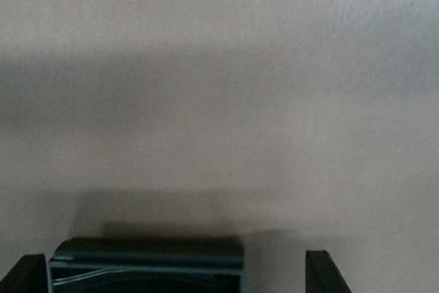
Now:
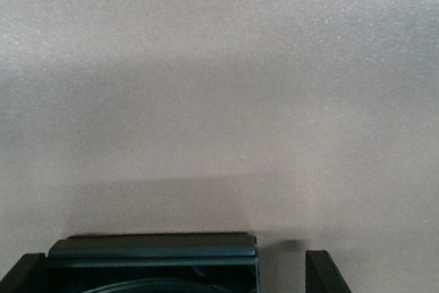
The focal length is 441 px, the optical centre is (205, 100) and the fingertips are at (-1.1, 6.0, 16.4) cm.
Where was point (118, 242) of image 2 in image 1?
[118, 245]
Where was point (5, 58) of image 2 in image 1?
[16, 46]
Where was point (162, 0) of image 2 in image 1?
out of view
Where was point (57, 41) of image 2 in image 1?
[65, 31]
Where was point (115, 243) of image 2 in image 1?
[115, 246]
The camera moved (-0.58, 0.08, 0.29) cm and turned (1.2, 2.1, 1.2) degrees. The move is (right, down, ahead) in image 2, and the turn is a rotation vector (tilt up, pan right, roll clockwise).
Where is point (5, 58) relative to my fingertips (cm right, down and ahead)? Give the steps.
Match in image 1: (16, 46)
Lens distortion: small
With the camera's turn undone = (16, 46) rotated by (-1.2, -2.1, -1.2) degrees = (-4, 59)
Parallax in x = -4 - 5 = -9 px, too small to triangulate
Depth by eye ≈ 15.2 cm
Right of the camera = (x - centre x) · depth / focal length = (5 - 205) · 15.2 / 441 = -6.9 cm
Down from the camera = (y - centre y) · depth / focal length = (58 - 100) · 15.2 / 441 = -1.4 cm
From the fingertips = (right, down, depth) - fingertips = (-6.9, -1.4, 15.2) - (-1.1, 6.0, 16.4) = (-5.8, -7.4, -1.2) cm
Between the fingers? no
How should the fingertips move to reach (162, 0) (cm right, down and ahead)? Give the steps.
Match in image 1: out of view, so can't triangulate
Depth by eye ≈ 14.5 cm
Right of the camera = (x - centre x) · depth / focal length = (162 - 205) · 14.5 / 441 = -1.4 cm
Down from the camera = (y - centre y) · depth / focal length = (0 - 100) · 14.5 / 441 = -3.3 cm
From the fingertips = (right, down, depth) - fingertips = (-1.4, -3.3, 14.5) - (-1.1, 6.0, 16.4) = (-0.3, -9.3, -1.9) cm
Between the fingers? no
